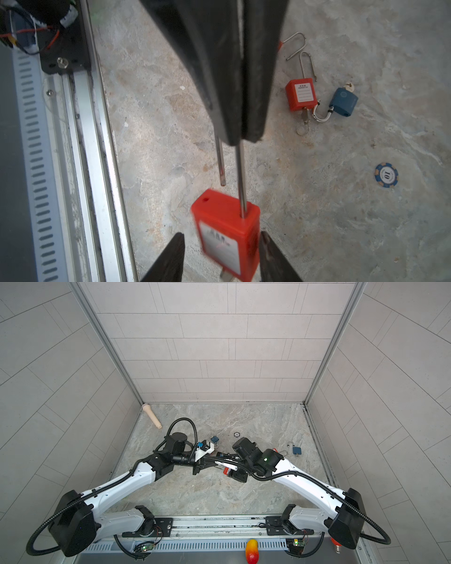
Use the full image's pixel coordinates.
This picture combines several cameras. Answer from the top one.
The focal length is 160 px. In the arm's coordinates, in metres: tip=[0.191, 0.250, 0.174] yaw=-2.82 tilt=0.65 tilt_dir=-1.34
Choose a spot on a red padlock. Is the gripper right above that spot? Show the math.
Red padlock: at (227, 229)
Where the gripper would land: (215, 242)
Gap right in the image ≈ 0.005 m
Gap up in the image ≈ 0.011 m
Image right, in the arm's axes = (cos(yaw), sin(yaw)) = (cos(-2.82), sin(-2.82)) = (-0.949, -0.316)
Image up, in the arm's axes = (-sin(yaw), cos(yaw)) = (0.316, -0.949)
Move = gap right × image right + gap up × image up = 0.005 × (-0.949, -0.316) + 0.011 × (0.316, -0.949) = (-0.001, -0.012) m
New position = tip + move = (0.191, 0.250) + (-0.001, -0.012) = (0.190, 0.238) m
Distance to move = √((-0.001)² + (-0.012)²) = 0.012 m
Lined up (within 0.02 m)? 0.012 < 0.02, so yes
